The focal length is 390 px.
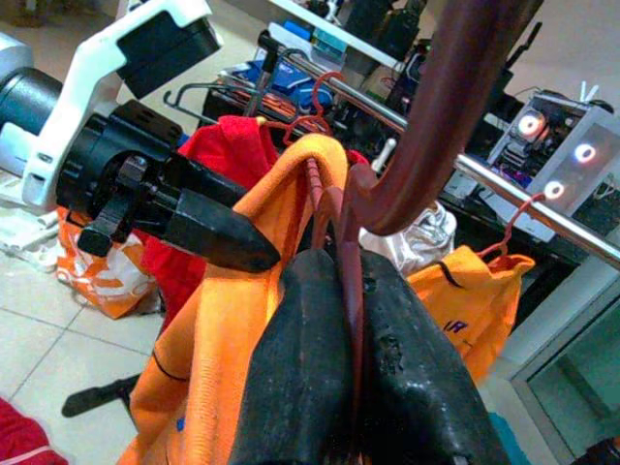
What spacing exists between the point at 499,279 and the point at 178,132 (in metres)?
0.452

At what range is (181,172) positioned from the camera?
0.658 feet

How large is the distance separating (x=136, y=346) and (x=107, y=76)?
98.9 cm

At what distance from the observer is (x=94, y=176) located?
171 millimetres

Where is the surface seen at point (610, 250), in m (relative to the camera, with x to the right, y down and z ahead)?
(0.316, 0.021, 0.402)

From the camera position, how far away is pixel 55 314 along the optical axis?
99.2cm

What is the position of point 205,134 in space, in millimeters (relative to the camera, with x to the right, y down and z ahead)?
(-162, -154, 632)

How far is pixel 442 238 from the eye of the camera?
58.8 cm

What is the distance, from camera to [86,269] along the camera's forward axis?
0.976 metres

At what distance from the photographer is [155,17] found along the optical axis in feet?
0.493

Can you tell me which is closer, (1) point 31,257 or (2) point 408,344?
(2) point 408,344

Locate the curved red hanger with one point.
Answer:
(435,126)

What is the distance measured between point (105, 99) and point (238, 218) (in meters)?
0.080

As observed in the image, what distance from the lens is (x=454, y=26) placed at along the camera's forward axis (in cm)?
4.9

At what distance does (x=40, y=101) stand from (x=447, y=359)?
7.44 inches

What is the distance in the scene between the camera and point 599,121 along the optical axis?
1.156 m

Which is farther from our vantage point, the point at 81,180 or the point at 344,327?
the point at 81,180

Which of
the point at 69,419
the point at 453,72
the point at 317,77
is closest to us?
the point at 453,72
